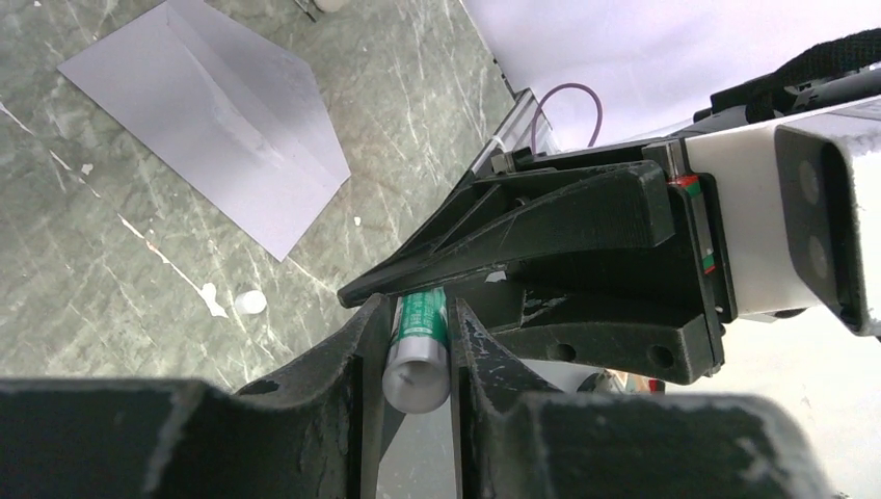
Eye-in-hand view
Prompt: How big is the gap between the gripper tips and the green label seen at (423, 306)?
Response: 0.3cm

